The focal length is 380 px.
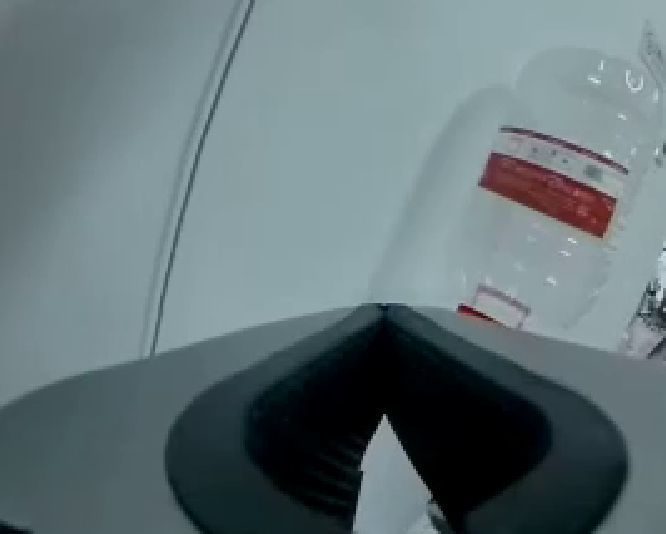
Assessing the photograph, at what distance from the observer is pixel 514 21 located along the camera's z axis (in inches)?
19.91

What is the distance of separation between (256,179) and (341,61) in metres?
0.191

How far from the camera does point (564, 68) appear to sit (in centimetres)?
40.9

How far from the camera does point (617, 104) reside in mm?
382

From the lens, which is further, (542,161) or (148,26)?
(542,161)

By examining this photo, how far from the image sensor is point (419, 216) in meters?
0.612

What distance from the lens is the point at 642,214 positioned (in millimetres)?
1005

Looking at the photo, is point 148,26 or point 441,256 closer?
point 148,26

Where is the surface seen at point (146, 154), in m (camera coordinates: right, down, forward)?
(-0.219, -0.117, 0.411)

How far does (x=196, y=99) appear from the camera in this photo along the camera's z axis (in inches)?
15.75

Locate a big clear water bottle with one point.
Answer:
(564, 194)

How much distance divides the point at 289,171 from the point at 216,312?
0.221 meters

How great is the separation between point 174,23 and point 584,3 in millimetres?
791

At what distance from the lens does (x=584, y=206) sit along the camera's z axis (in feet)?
1.363

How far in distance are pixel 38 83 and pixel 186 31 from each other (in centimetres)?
17.5

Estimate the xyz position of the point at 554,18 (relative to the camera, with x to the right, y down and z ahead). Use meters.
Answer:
(0.427, -0.448, 0.534)

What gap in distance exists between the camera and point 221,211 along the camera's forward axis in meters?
0.480

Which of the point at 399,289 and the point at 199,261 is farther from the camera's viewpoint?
the point at 399,289
